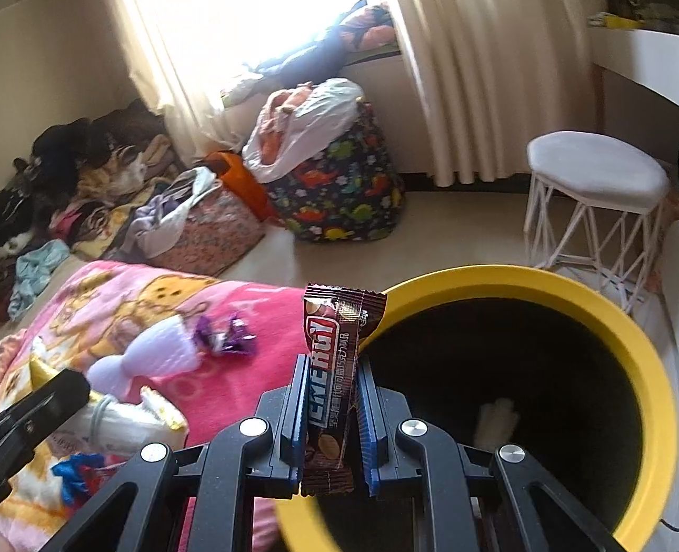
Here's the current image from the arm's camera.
What's the straight distance from the surface at x=99, y=138 over to the surface at x=595, y=392? Roughly is fine. Use a full sentence. Answer: Between the surface at x=99, y=138 and the surface at x=595, y=392, the distance is 1.96m.
How far back from the lens is the surface at x=599, y=223? Roughly is fine. Use a full sentence. Answer: The distance between the lens and the surface at x=599, y=223 is 0.90m.
What is the depth value of the candy bar at pixel x=336, y=376? Roughly is fine. Use a full sentence. Write "None" for anything that's not in the picture. Answer: In camera coordinates, the candy bar at pixel x=336, y=376 has a depth of 0.11m.
